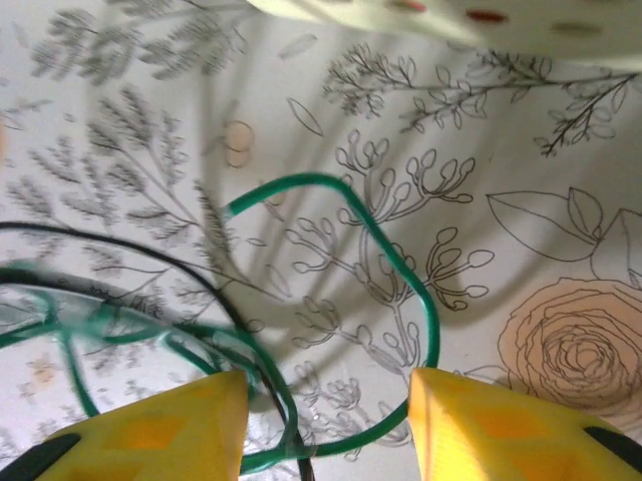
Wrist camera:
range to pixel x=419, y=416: 8.5 cm
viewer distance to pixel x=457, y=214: 9.7 cm
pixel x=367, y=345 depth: 11.0 cm
